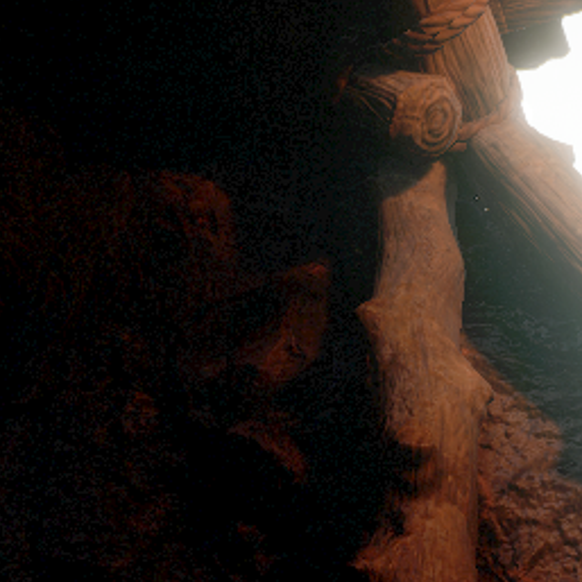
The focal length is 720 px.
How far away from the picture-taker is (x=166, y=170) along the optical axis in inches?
135

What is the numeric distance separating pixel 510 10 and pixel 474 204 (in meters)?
0.88

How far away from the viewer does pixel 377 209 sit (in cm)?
296

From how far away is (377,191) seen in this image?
296 centimetres

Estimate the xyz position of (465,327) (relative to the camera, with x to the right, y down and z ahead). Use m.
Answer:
(0.70, 0.13, 2.84)

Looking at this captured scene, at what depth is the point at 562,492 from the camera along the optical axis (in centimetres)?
225

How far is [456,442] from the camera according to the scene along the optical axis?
2256mm

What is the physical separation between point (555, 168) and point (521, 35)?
2.84 feet

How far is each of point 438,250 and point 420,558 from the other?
1134 mm

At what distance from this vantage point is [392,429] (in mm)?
2300

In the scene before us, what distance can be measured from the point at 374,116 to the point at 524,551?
61.2 inches

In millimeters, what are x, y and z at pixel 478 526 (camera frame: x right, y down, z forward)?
(599, 717, 2311)

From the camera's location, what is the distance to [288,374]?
116 inches

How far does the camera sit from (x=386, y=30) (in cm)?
266

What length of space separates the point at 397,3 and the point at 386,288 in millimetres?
1048

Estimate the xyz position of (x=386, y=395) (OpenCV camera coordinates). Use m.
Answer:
(0.33, 0.33, 2.43)

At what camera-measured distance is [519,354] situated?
106 inches
